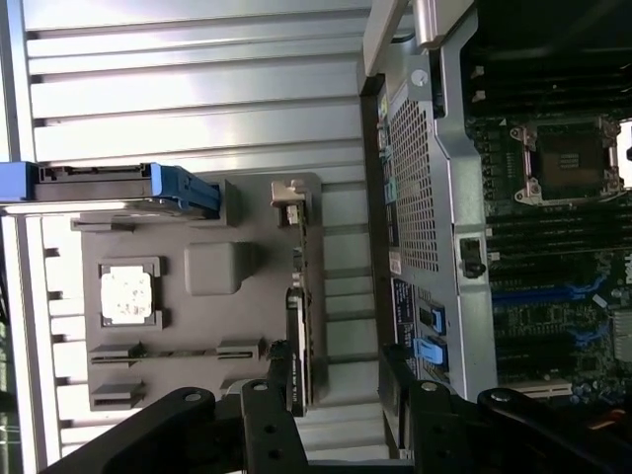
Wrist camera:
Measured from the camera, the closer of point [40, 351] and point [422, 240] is point [422, 240].
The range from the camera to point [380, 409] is 360mm.
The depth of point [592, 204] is 339mm.
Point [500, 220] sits 338mm from the camera.
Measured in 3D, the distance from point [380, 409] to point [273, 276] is 159mm.
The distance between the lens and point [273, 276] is 353mm.
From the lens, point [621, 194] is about 338mm away.
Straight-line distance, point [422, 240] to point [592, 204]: 204mm.
